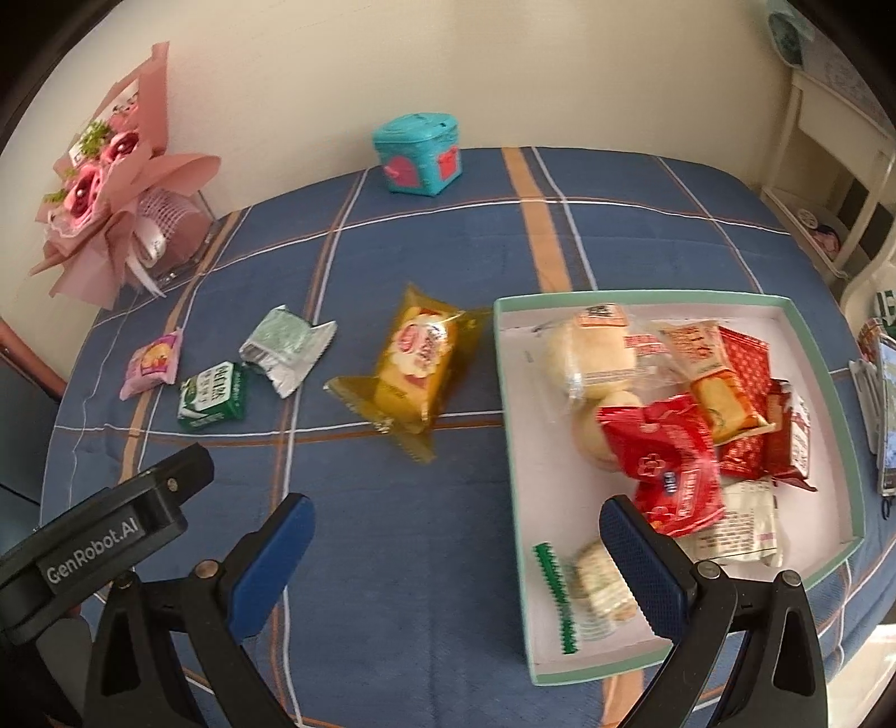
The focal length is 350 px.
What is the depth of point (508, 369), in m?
0.21
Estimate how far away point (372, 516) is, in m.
0.20
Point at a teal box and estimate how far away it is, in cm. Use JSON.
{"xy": [418, 150], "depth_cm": 28.9}
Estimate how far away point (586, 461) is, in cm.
19.6
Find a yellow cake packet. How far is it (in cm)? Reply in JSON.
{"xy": [430, 345], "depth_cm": 19.9}
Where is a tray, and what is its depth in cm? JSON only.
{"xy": [558, 489], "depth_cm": 19.1}
